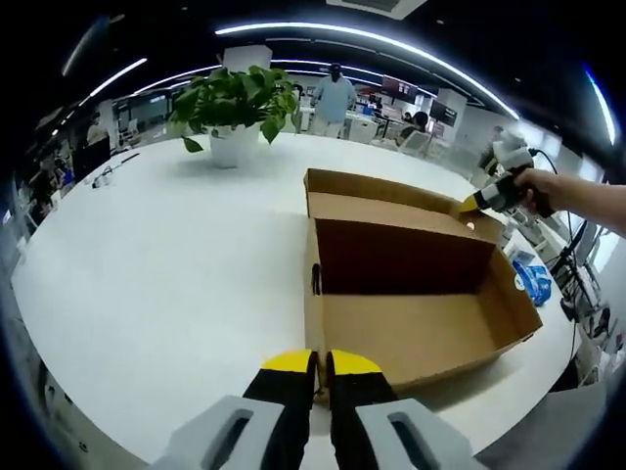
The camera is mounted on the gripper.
### So which is further, the spot at 462,200 or the spot at 249,302? Return JSON.
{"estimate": "spot at 462,200"}

### Measure the spot at 236,377 to the spot at 183,353, straight line. Answer in cm. Return JSON.
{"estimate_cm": 6.3}

### The spot at 285,305 or the spot at 183,353: which one is nearer the camera? Return JSON.
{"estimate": "spot at 183,353"}

### Tell me by how much the spot at 179,322 is farther from the camera than the spot at 236,377. Answer in cm. Return JSON.
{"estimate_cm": 2.4}

### The spot at 174,334 is how far from the camera? Answer in cm. Return JSON.
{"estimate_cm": 17.2}

